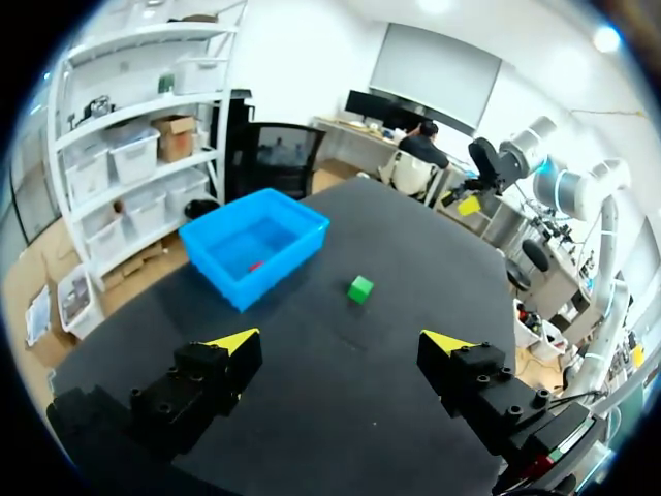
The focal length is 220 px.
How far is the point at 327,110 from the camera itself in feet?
8.388

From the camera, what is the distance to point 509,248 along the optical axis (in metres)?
2.220

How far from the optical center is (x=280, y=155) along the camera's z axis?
1.103m

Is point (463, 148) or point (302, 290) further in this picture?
point (463, 148)

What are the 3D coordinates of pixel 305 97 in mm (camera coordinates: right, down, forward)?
(-415, -1857, 2105)

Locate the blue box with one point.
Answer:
(229,282)

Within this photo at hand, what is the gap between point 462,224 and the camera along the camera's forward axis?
282.2cm

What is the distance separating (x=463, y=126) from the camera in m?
2.390

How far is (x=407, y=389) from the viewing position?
26.4cm

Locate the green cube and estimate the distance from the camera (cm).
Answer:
(360, 290), 35.7 cm

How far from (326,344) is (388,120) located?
3.123 m

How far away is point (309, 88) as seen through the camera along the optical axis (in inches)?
80.97

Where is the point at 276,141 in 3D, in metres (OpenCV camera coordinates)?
(-0.336, -0.590, 1.009)

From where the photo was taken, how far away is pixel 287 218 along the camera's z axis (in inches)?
17.84

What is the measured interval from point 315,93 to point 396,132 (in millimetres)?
1129

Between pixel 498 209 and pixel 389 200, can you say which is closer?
pixel 389 200

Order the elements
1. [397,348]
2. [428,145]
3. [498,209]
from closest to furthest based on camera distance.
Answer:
1. [397,348]
2. [428,145]
3. [498,209]

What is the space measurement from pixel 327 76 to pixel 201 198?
222.6cm

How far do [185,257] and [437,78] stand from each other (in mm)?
3647

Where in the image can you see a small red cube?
(256, 265)
